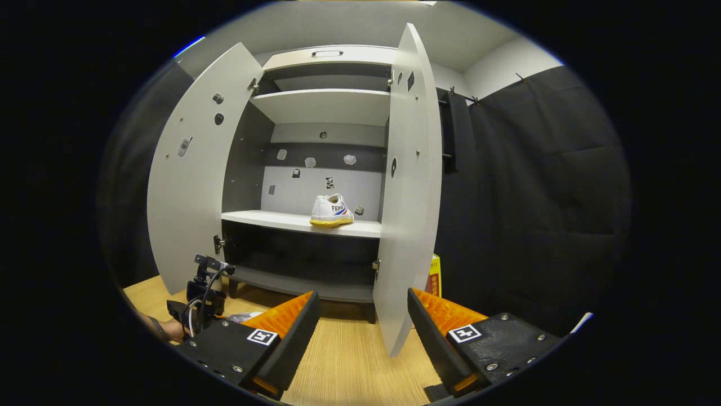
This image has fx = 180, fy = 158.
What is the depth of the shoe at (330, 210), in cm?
43.7
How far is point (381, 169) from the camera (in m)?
0.699
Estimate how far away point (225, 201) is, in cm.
44.1
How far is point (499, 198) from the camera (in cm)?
72.9
